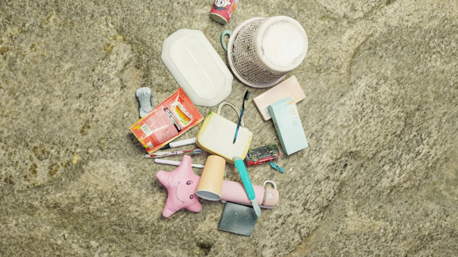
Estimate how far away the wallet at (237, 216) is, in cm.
107.6
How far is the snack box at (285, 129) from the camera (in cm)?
105.5
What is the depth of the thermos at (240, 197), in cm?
106.2
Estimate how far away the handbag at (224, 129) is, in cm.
105.2
